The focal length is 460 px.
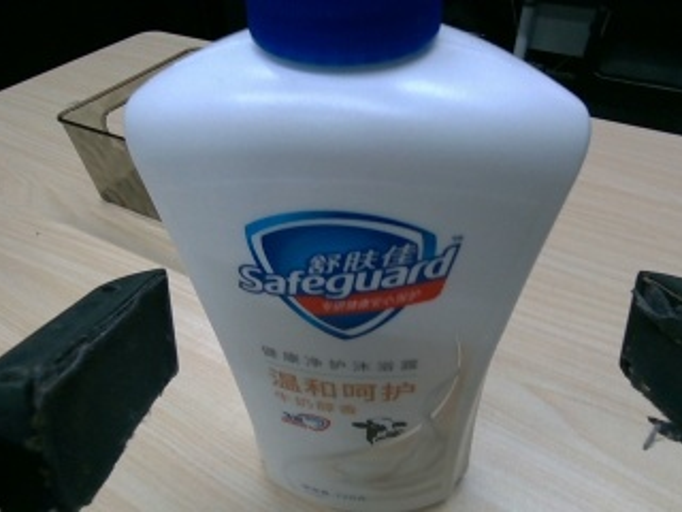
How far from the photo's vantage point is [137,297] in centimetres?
7.9

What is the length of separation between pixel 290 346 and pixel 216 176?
0.05 metres

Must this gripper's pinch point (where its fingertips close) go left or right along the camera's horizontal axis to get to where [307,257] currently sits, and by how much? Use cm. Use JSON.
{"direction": "left", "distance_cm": 2.0}

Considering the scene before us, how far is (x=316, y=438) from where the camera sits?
16.2cm

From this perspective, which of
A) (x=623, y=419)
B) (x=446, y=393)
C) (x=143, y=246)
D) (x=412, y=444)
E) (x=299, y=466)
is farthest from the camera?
(x=143, y=246)

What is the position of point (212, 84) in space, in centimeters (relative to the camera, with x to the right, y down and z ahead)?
(-2.5, -3.3, 9.1)

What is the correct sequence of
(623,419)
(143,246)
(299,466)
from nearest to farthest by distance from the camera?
(299,466), (623,419), (143,246)

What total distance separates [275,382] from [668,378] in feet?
0.34

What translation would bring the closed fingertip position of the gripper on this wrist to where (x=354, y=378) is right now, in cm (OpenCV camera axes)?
(-0.9, 2.8, 1.9)

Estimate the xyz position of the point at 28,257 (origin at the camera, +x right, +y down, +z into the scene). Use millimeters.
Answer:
(-236, 1, 356)

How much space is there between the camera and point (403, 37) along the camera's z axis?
8.6 centimetres

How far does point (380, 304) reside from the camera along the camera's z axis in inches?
4.27

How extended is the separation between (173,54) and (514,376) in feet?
2.01

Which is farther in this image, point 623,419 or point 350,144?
point 623,419

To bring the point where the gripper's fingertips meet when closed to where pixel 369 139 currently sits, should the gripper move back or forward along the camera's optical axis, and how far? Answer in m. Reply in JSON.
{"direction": "back", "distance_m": 0.028}

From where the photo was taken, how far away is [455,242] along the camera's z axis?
0.10m

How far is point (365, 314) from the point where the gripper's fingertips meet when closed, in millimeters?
10

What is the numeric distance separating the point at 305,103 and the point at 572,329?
263 mm

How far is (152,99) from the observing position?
9.5cm

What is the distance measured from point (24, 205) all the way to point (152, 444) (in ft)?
0.90

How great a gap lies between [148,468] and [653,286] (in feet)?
0.80

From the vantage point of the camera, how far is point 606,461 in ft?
0.74

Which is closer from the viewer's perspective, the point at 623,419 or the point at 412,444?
the point at 412,444

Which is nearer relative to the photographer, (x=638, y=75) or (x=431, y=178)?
(x=431, y=178)

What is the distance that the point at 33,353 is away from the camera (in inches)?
2.50

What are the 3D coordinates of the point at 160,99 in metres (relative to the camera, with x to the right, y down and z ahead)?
(-0.036, -0.031, 0.094)

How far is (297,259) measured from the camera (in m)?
0.10
